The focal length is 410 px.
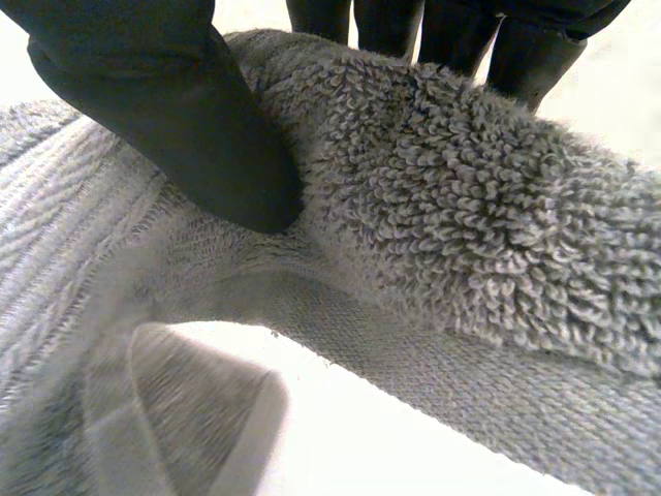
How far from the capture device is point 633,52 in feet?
1.48

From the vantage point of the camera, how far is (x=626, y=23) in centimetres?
45.1

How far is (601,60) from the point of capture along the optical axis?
467mm

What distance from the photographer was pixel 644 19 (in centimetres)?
44.2

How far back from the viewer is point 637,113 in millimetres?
462

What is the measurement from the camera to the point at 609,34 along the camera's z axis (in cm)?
45.9
